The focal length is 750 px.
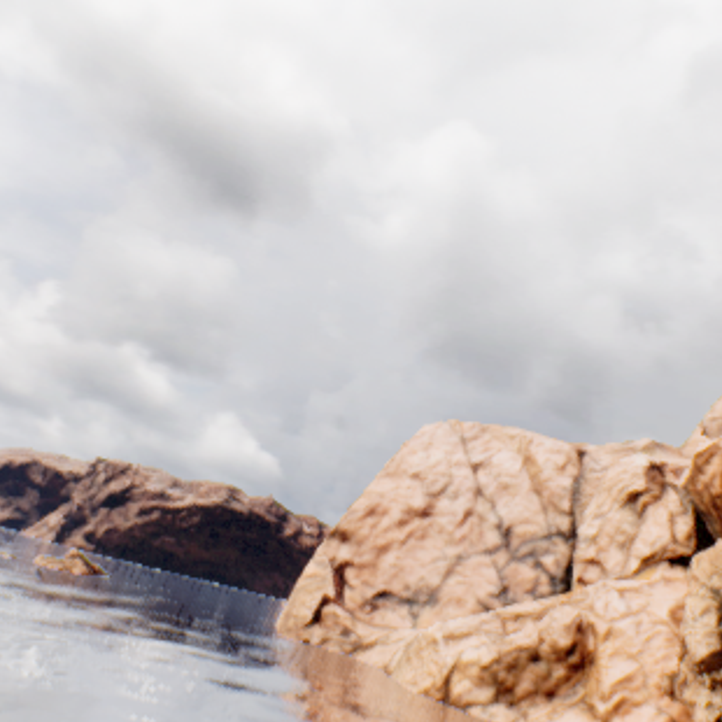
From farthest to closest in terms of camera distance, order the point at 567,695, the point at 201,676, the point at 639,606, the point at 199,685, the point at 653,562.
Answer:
the point at 653,562, the point at 639,606, the point at 567,695, the point at 201,676, the point at 199,685

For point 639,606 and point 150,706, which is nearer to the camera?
point 150,706

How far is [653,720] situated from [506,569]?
3142cm

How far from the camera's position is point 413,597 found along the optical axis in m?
85.1

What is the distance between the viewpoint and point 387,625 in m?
83.4

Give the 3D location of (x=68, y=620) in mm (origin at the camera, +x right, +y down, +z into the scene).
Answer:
(-19594, 16648, 53348)

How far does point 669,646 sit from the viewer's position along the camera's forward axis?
57222mm

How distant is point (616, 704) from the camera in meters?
54.4

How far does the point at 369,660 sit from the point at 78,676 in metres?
39.5

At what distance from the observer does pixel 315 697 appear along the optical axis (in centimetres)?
4794

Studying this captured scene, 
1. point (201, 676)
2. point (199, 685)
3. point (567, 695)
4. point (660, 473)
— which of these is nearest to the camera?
point (199, 685)

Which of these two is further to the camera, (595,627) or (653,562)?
(653,562)

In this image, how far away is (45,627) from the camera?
48186mm

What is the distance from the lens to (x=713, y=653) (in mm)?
46049

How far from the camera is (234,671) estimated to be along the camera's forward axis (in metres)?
49.6

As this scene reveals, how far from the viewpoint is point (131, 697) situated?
35.9m

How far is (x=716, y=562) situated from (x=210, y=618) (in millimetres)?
46112

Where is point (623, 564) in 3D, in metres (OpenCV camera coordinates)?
(22.53, 16.66, 68.54)

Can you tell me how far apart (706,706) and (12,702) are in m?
36.4

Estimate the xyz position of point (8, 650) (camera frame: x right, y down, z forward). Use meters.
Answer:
(-17.24, 13.60, 39.12)

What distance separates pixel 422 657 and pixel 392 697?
8.38m

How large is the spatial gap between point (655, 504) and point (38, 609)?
50.9 metres

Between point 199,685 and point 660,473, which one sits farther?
point 660,473
